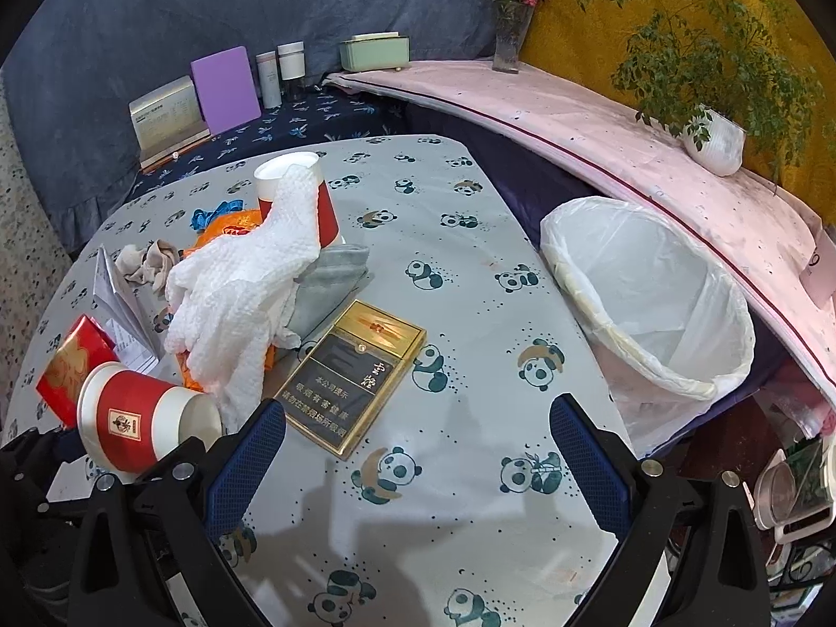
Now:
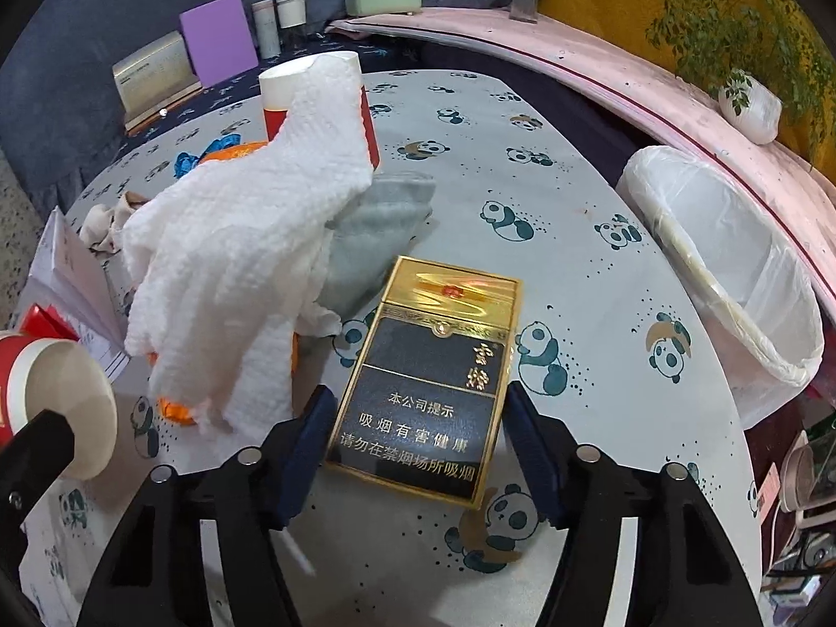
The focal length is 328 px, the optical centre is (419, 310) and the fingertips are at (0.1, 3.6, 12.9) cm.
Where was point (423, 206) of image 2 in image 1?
[358, 267]
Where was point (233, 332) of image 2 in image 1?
[236, 338]
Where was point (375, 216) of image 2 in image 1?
[324, 274]
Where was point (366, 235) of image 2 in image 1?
[319, 286]
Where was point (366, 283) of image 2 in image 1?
[318, 316]
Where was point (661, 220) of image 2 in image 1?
[558, 265]
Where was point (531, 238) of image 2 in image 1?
[439, 287]
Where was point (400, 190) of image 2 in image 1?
[342, 257]
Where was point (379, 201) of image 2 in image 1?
[327, 264]
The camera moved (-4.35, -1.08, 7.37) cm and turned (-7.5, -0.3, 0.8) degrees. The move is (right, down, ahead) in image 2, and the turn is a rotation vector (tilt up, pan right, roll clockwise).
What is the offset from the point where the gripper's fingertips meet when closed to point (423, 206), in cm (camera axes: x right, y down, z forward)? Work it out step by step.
In image 1: (358, 267)
Lens distortion: small
Without the rotation = (358, 267) rotated by (7.5, 0.3, -0.8) degrees = (357, 223)
Shift in x = 357 - 423 = -66 px
Pixels from centre = 357 - 419 = -62 px
Depth = (focal length · move right - pixels from centre · move ahead) / shift = (328 · (-4.35) - (-62) · 7.37) / (-66) = (-1426.8 - (-456.94)) / (-66) = -969.86 / (-66) = 14.7 cm
Right of the camera = (x - centre x) · depth / focal length = (423 - 419) · 14.7 / 328 = 0.2 cm
Down from the camera = (y - centre y) · depth / focal length = (206 - 310) · 14.7 / 328 = -4.7 cm
Offset = (right, down, depth) - fingertips = (0.2, -4.7, 14.7) - (0.1, 3.6, 12.9) = (0.1, -8.3, 1.8) cm
Between the fingers? no
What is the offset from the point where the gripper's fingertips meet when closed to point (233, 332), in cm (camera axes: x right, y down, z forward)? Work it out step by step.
In image 1: (236, 338)
Lens distortion: too large to triangulate
Estimated depth ≈ 9.0 cm
Right of the camera ≈ -5.8 cm
Down from the camera ≈ 0.7 cm
Offset = (right, down, depth) - fingertips = (-5.8, 0.7, 9.0) - (0.1, 3.6, 12.9) = (-5.9, -2.9, -3.9) cm
Between the fingers? no
